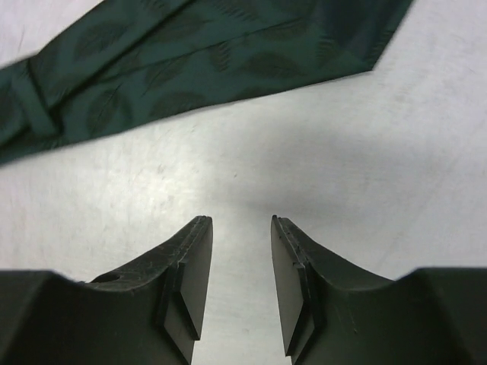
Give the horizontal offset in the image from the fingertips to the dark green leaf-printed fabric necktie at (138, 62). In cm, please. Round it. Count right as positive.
-7
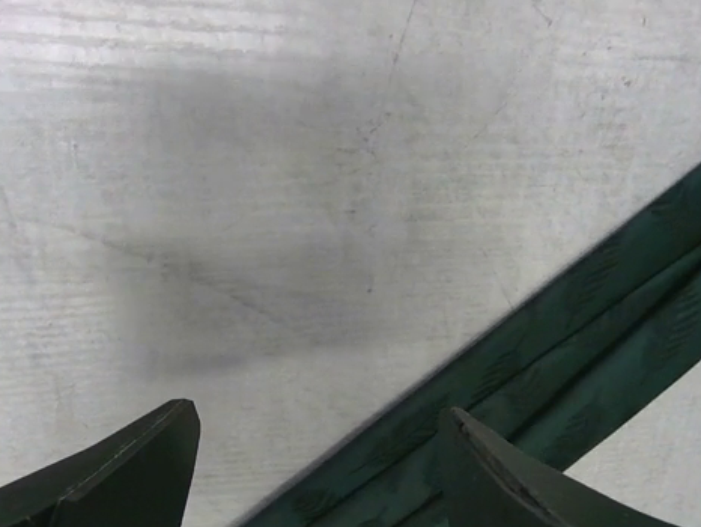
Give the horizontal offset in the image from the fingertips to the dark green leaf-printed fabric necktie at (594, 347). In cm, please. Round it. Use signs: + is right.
10
